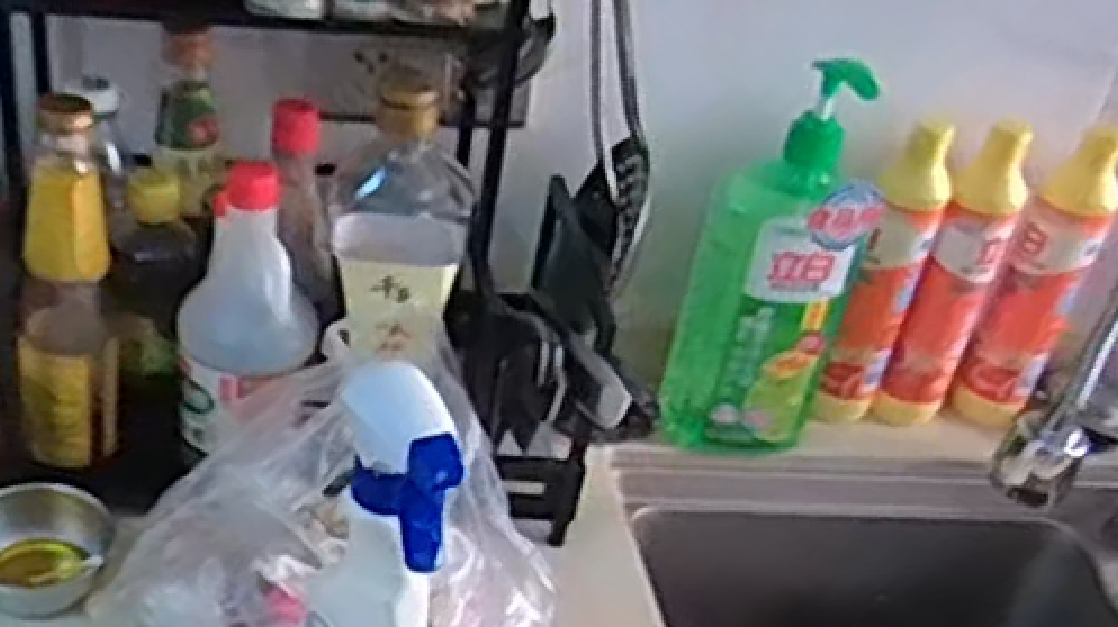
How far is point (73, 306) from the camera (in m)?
0.77
